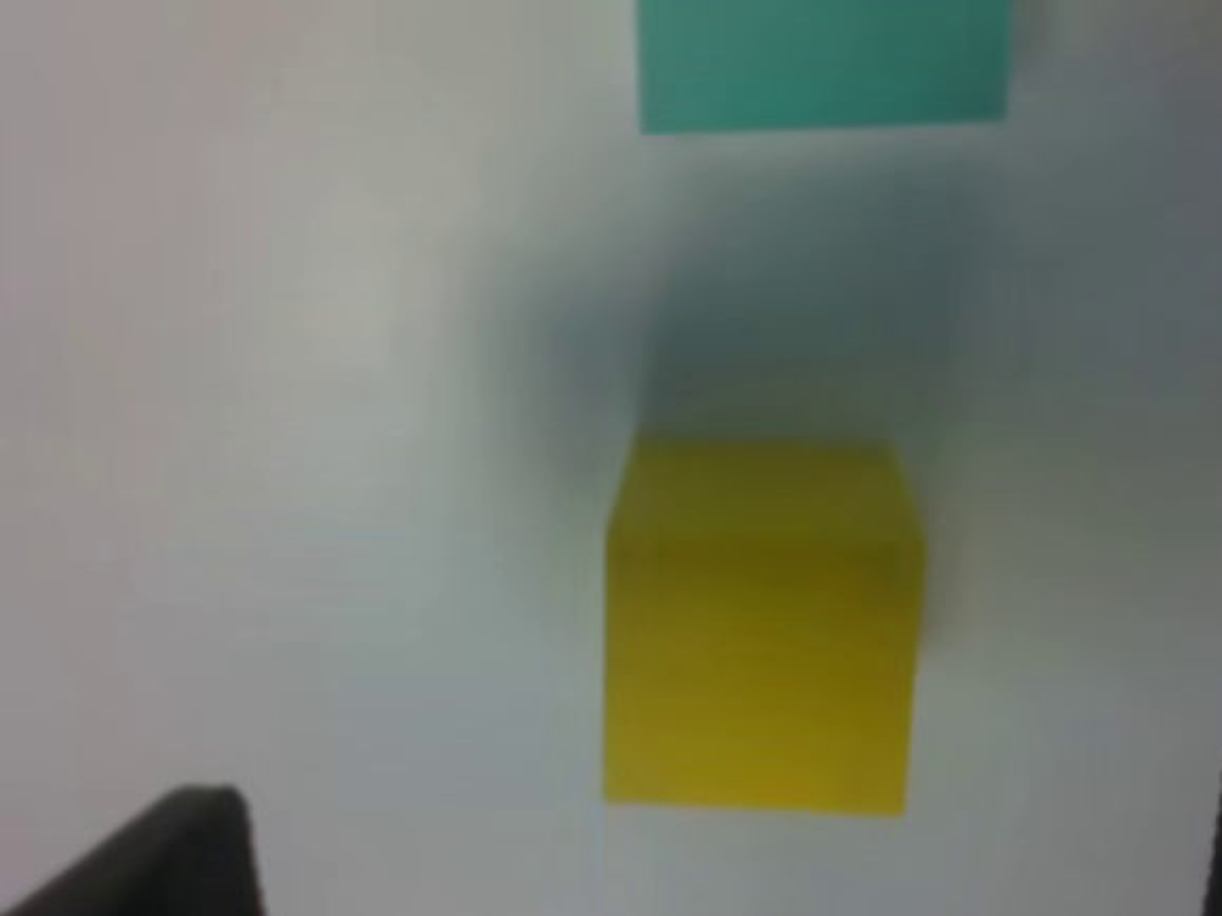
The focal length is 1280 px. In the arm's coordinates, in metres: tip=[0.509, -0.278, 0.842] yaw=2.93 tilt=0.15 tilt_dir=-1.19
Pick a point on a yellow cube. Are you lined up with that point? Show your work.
Yellow cube: pixel (762, 623)
Where the gripper would land: (718, 650)
Gap right in the picture ≈ 0.005 m
Gap up in the picture ≈ 0.004 m
Picture right, in the arm's axes = (cos(yaw), sin(yaw)) = (cos(2.93), sin(2.93)) = (-0.978, 0.210)
Picture up, in the arm's axes = (-sin(yaw), cos(yaw)) = (-0.210, -0.978)
Move = gap right · picture right + gap up · picture up = 0.005 · (-0.978, 0.210) + 0.004 · (-0.210, -0.978) = (-0.006, -0.003) m
New position = tip + move = (0.509, -0.278) + (-0.006, -0.003) = (0.503, -0.281) m
Distance to move = √((-0.006)² + (-0.003)²) = 0.007 m
Lined up (within 0.02 m)? 0.007 < 0.02, so yes
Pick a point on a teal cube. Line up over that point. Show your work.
Teal cube: pixel (824, 60)
Where the gripper would land: (718, 650)
Gap right in the picture ≈ 0.010 m
Gap up in the picture ≈ 0.071 m
Picture right, in the arm's axes = (cos(yaw), sin(yaw)) = (cos(2.93), sin(2.93)) = (-0.978, 0.210)
Picture up, in the arm's axes = (-sin(yaw), cos(yaw)) = (-0.210, -0.978)
Move = gap right · picture right + gap up · picture up = 0.010 · (-0.978, 0.210) + 0.071 · (-0.210, -0.978) = (-0.025, -0.067) m
New position = tip + move = (0.509, -0.278) + (-0.025, -0.067) = (0.484, -0.345) m
Distance to move = √((-0.025)² + (-0.067)²) = 0.072 m
Lined up already (within 0.02 m)? 0.072 ≥ 0.02, so no
